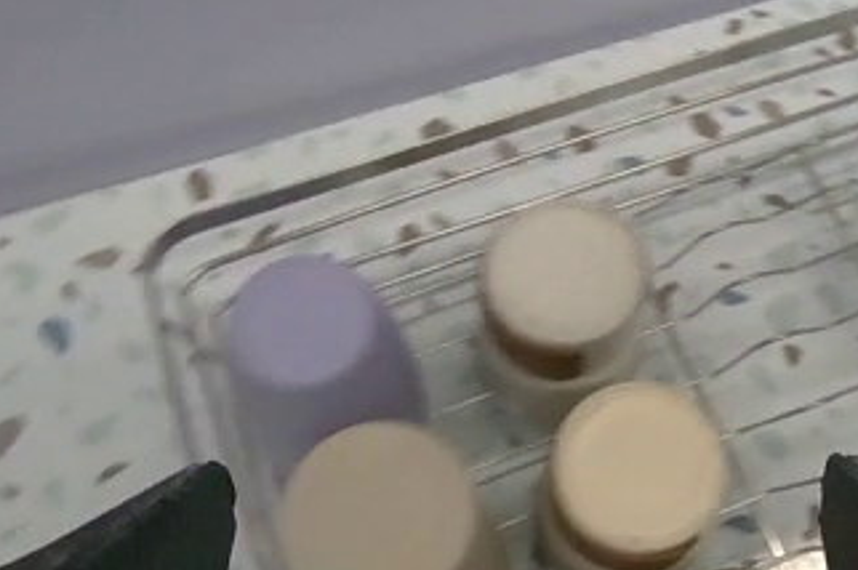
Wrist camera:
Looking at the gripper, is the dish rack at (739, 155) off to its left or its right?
Right, I think.
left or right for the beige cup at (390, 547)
Left, judging by the image.
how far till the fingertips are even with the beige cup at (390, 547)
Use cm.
Estimated 7.6 centimeters.
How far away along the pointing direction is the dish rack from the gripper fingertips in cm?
36.3 centimeters more.
